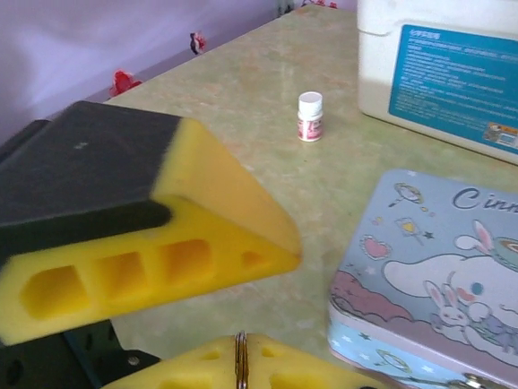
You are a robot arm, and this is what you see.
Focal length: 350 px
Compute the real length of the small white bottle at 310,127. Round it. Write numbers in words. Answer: Six centimetres.
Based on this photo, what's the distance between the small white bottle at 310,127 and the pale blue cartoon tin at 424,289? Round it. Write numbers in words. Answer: Twenty-five centimetres.
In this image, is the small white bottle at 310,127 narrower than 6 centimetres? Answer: Yes.
